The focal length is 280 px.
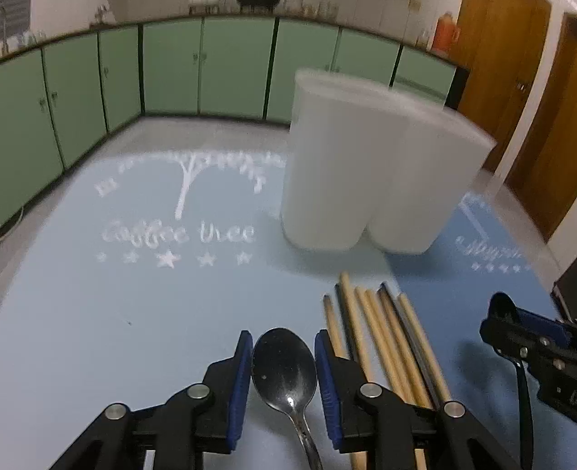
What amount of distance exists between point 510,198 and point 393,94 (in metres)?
2.488

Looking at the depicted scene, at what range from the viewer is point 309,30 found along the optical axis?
132.3 cm

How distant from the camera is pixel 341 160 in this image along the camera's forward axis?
16.4 cm

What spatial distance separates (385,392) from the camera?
0.071 meters

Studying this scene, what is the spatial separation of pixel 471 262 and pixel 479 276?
19 millimetres

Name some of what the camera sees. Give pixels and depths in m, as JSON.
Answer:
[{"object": "metal spoon", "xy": [285, 377], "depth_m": 0.109}, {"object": "chopsticks", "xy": [379, 343], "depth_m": 0.161}]

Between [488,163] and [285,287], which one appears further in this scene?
[488,163]

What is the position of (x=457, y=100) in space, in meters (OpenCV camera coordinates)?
(1.074, -0.900, 1.409)

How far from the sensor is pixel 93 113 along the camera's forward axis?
1.220 meters

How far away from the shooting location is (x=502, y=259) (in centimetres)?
26.1

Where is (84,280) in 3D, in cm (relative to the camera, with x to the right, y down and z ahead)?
(-15.0, 2.9, 16.3)

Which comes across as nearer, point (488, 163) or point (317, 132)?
point (317, 132)

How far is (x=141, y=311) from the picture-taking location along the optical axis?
6.15 inches

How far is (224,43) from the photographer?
56.02 inches

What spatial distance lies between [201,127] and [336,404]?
1.879m

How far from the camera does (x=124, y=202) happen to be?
0.231 m

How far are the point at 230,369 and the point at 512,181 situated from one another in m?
3.008

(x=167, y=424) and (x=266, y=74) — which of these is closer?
(x=167, y=424)
